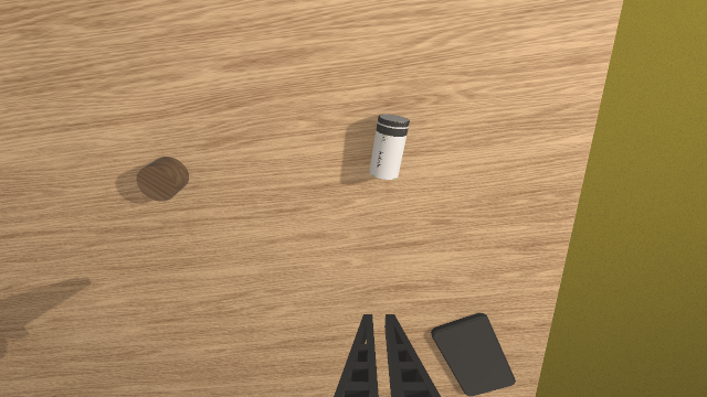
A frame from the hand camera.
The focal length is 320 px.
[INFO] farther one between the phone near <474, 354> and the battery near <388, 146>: the phone
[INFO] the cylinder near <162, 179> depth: 275mm
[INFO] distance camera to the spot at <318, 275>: 355mm
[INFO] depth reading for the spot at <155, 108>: 272mm
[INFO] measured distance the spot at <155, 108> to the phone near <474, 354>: 441mm
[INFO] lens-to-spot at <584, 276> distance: 1236mm
